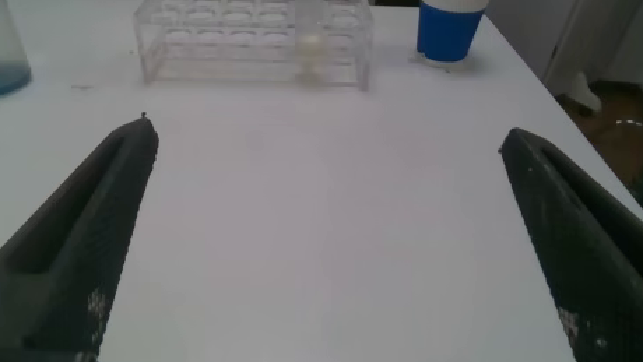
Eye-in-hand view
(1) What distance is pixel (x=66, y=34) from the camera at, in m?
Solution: 0.543 m.
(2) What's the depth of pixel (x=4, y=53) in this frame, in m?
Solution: 0.418 m.
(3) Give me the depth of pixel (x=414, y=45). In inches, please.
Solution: 22.3 in.
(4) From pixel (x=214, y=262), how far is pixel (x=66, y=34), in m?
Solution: 0.420 m.
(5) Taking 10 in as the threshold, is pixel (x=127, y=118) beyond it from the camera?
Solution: Yes.
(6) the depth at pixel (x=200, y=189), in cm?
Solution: 35.6 cm.
